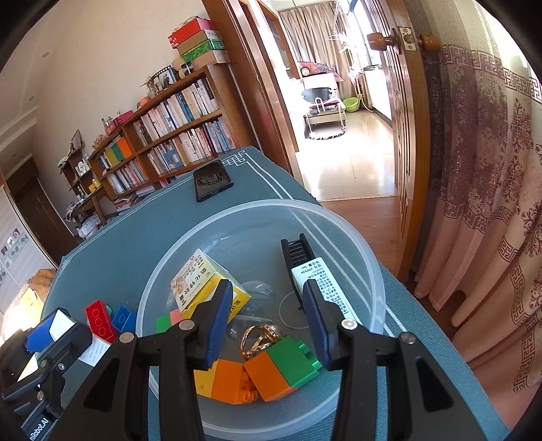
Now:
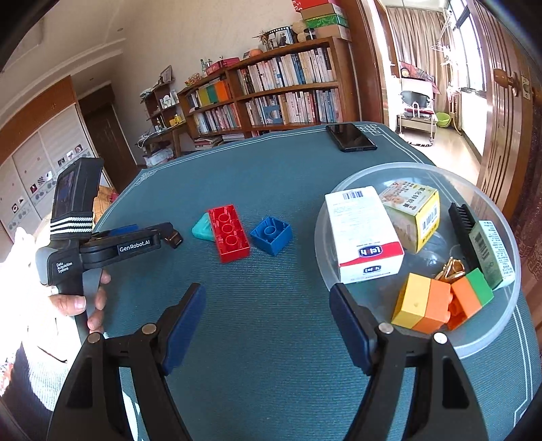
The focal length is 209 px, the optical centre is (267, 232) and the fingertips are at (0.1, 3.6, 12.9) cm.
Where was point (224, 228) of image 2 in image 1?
[96, 322]
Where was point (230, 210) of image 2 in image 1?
[98, 305]
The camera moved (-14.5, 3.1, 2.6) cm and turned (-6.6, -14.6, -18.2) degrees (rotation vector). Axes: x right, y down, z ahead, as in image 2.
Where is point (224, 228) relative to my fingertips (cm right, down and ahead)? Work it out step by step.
Same point in image 1: (96, 322)
Lens distortion: too large to triangulate
Depth by eye: about 22.4 cm
Right of the camera = (x - centre x) * depth / focal length = (224 - 267) * 22.4 / 209 = -4.6 cm
Down from the camera = (y - centre y) * depth / focal length = (228 - 232) * 22.4 / 209 = -0.4 cm
From the fingertips = (right, down, depth) - fingertips = (-4.6, -0.4, 22.4) - (0.1, 3.6, 12.9) = (-4.7, -4.0, 9.5) cm
Between the fingers? no
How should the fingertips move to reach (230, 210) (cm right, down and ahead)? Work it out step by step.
Same point in image 1: (98, 305)
Lens distortion: too large to triangulate
Depth by eye: about 24.0 cm
Right of the camera = (x - centre x) * depth / focal length = (230 - 267) * 24.0 / 209 = -4.2 cm
Down from the camera = (y - centre y) * depth / focal length = (210 - 232) * 24.0 / 209 = -2.5 cm
From the fingertips = (right, down, depth) - fingertips = (-4.2, -2.5, 24.0) - (0.1, 3.6, 12.9) = (-4.3, -6.1, 11.1) cm
Between the fingers? no
